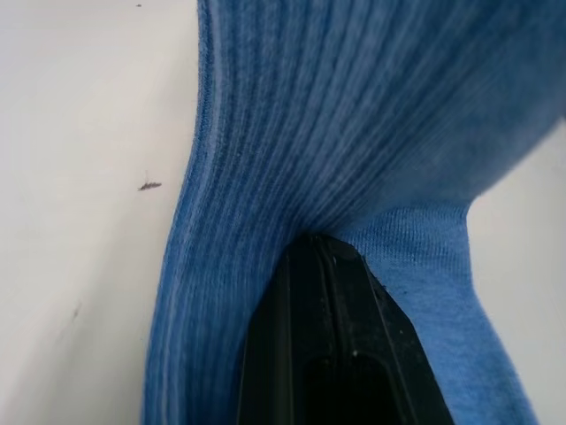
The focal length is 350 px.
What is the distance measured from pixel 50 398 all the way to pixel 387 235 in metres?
0.094

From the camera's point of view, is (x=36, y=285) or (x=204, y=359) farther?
(x=36, y=285)

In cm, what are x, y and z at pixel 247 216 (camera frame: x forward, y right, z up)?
(7.9, -0.8, -0.1)

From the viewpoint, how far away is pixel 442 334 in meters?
0.090

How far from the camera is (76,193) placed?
120 millimetres

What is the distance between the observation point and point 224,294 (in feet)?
0.252

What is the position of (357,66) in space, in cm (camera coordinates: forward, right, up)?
(6.1, 1.3, 2.5)

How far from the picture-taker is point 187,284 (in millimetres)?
78

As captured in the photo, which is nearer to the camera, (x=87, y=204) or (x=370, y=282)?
(x=370, y=282)

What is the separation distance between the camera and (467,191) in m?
0.101

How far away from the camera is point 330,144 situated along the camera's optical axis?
7.0cm

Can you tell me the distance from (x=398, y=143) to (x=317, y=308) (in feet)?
0.117

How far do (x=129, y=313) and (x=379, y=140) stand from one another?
78mm

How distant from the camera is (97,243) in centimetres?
10.8

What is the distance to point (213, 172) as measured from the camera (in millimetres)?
75

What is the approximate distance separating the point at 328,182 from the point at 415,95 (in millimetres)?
25

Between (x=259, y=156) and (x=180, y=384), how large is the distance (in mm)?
49

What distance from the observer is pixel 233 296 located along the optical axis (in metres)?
0.077

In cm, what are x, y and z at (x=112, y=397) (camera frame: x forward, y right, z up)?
(8.2, -4.0, -4.4)

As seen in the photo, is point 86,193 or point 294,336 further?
point 86,193

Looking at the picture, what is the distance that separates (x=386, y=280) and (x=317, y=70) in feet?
0.193
